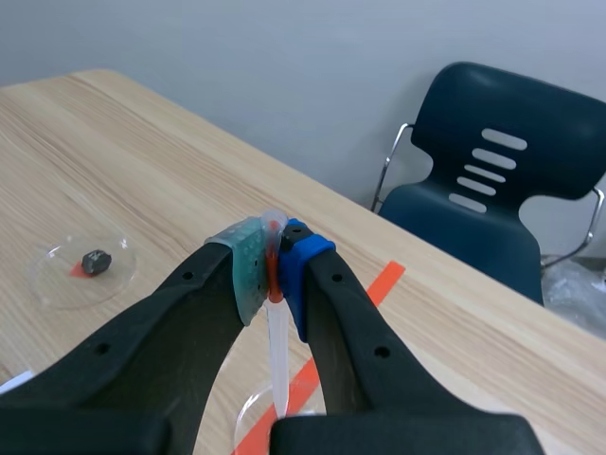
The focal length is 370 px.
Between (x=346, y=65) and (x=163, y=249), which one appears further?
(x=346, y=65)

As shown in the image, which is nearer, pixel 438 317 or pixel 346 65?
pixel 438 317

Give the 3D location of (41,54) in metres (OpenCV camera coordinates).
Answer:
(-0.686, -0.439, 0.937)

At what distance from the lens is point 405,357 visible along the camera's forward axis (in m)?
0.07

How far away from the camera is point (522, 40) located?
2.912 ft

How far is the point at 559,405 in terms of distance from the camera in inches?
13.36

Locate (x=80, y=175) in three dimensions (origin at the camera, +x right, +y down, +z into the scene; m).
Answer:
(-0.292, -0.064, 0.468)

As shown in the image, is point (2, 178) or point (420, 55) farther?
point (420, 55)

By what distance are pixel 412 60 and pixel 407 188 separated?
34.4 centimetres

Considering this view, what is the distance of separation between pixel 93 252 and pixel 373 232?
31.4 centimetres

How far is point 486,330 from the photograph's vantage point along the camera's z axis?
1.275 feet

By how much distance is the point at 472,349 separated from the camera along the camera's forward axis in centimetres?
36.9

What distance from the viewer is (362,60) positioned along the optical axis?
94.4 centimetres

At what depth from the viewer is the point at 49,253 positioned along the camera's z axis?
0.37 metres

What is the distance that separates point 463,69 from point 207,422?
0.91m

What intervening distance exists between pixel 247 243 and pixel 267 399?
0.807ft

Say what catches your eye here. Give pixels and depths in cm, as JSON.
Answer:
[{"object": "dropper", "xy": [277, 352], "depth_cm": 13.5}]

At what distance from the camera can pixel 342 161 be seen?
3.795ft
